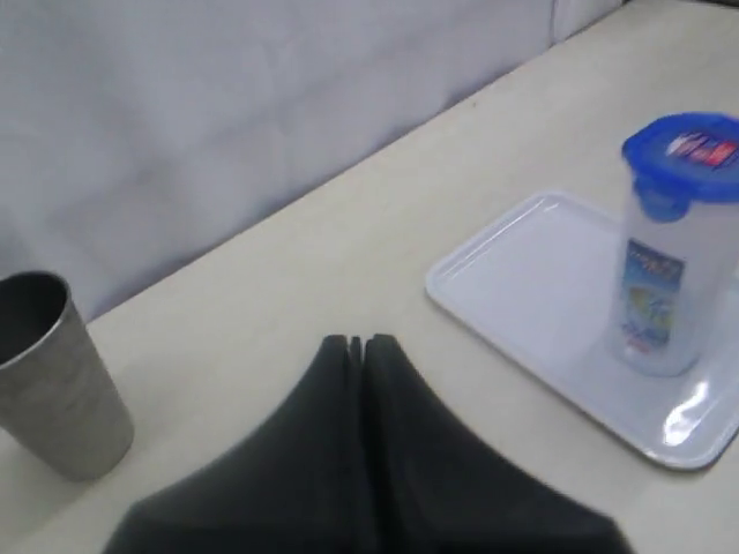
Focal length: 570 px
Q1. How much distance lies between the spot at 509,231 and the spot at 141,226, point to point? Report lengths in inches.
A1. Just about 14.8 in.

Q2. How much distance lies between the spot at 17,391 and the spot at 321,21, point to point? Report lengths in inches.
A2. Just about 17.5 in.

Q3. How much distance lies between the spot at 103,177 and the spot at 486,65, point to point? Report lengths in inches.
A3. Just about 20.7 in.

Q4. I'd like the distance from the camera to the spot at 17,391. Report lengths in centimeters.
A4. The camera is 37.4 cm from the spot at 17,391.

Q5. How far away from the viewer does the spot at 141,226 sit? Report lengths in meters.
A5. About 0.578 m from the camera.

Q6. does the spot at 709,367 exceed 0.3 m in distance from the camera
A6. yep

